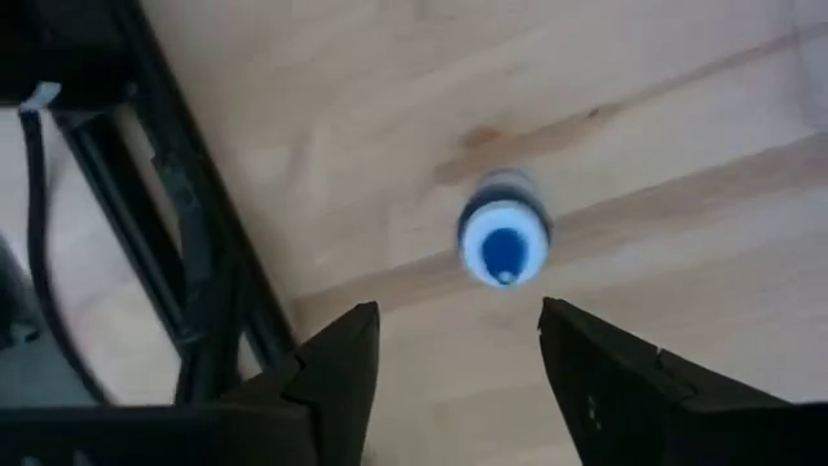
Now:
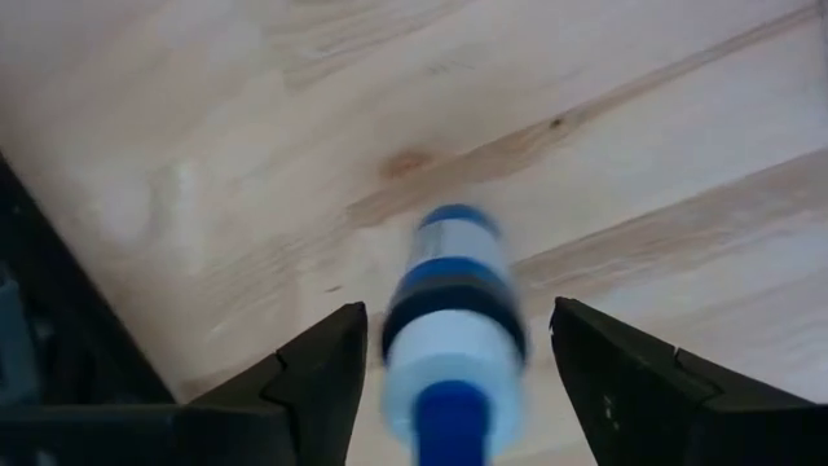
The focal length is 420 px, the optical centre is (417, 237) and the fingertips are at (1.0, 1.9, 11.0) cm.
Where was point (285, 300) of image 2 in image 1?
[379, 237]
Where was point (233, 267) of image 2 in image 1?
[343, 209]
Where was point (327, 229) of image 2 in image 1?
[416, 184]
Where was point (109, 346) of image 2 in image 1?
[246, 262]
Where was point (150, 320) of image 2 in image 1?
[275, 248]
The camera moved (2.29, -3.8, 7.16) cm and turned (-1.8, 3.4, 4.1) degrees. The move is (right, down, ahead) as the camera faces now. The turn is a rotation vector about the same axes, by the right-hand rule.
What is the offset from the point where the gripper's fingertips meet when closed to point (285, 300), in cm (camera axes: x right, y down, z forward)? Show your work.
Same point in image 1: (379, 237)
Lens distortion: small
Without the rotation = (379, 237) rotated by (1.8, -3.4, -4.1) degrees = (353, 227)
Disparity in y = 227 - 300 = -73 px
Pixels from centre = 227 - 237 = -10 px
Depth = (focal length * move down - pixels from centre * move ahead) / disparity = (420 * (-3.8) - (-10) * 7.16) / (-73) = (-1596 - (-71.6)) / (-73) = -1524.4 / (-73) = 20.9 cm
Right of the camera = (x - centre x) * depth / focal length = (285 - 417) * 20.9 / 420 = -6.6 cm
Down from the camera = (y - centre y) * depth / focal length = (300 - 237) * 20.9 / 420 = 3.1 cm
From the fingertips = (right, down, depth) - fingertips = (-6.6, 3.1, 20.9) - (1.0, 1.9, 11.0) = (-7.6, 1.2, 9.9) cm
Between the fingers? no
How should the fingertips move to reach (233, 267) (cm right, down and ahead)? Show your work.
Same point in image 1: (343, 209)
Lens distortion: small
Without the rotation = (343, 209) rotated by (1.8, -3.4, -4.1) degrees = (314, 202)
Disparity in x = 314 - 233 = 81 px
Pixels from centre = 314 - 417 = -103 px
Depth = (focal length * move right - pixels from centre * move ahead) / disparity = (420 * 2.29 - (-103) * 7.16) / 81 = (961.8 - (-737.48)) / 81 = 1699.28 / 81 = 21.0 cm
Right of the camera = (x - centre x) * depth / focal length = (233 - 417) * 21.0 / 420 = -9.2 cm
Down from the camera = (y - centre y) * depth / focal length = (267 - 237) * 21.0 / 420 = 1.5 cm
From the fingertips = (right, down, depth) - fingertips = (-9.2, 1.5, 21.0) - (1.0, 1.9, 11.0) = (-10.2, -0.4, 10.0) cm
Between the fingers? no
